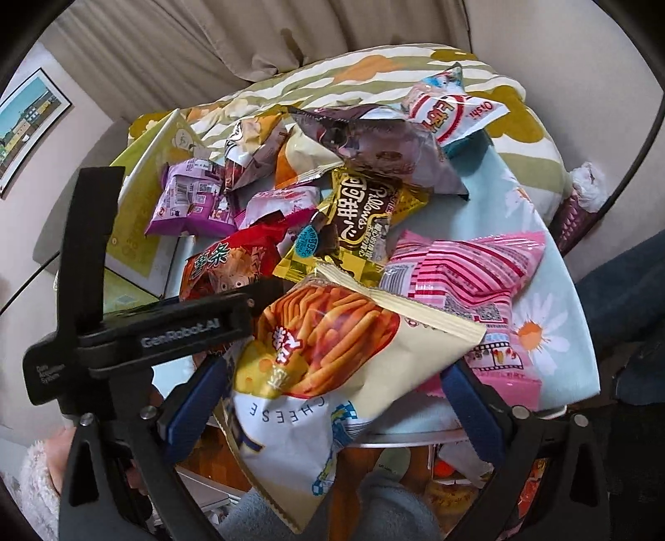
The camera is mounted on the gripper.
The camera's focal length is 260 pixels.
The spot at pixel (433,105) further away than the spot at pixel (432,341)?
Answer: yes
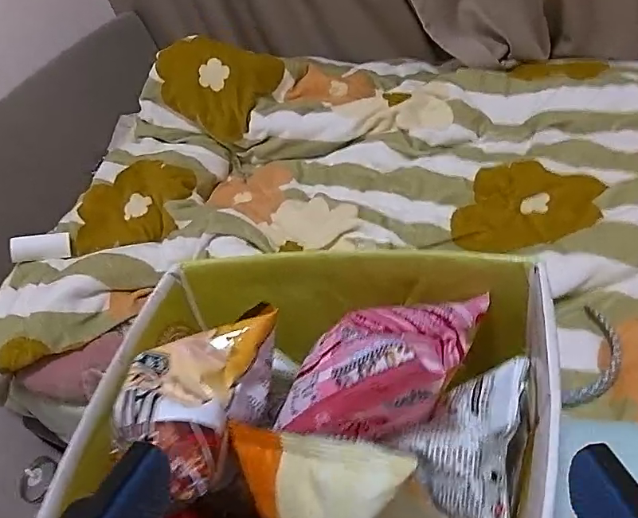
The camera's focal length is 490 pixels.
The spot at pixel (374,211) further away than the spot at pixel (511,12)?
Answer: no
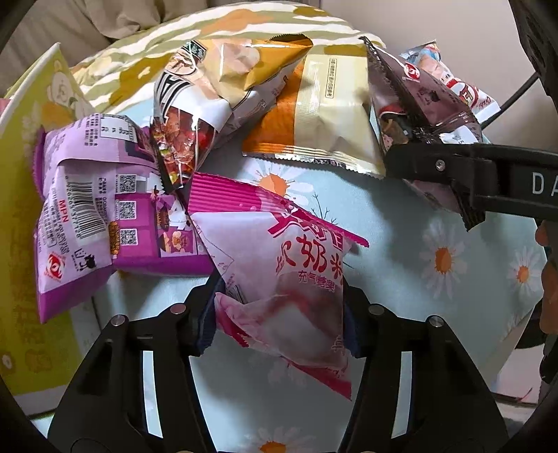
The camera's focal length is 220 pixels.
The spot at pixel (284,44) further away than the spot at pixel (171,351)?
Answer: yes
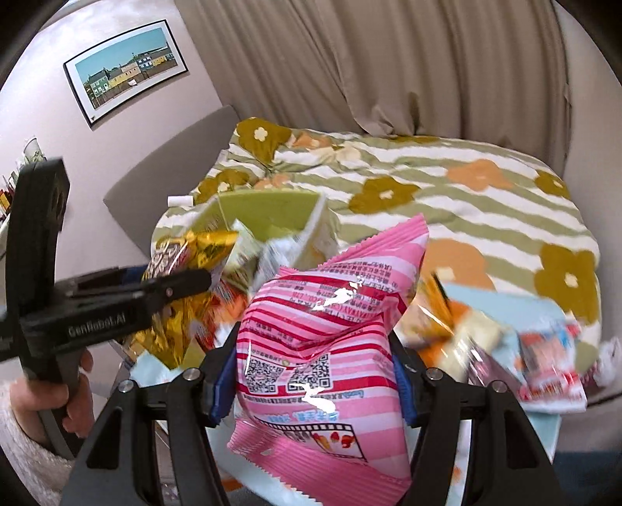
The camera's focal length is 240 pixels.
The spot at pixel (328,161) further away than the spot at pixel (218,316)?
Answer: yes
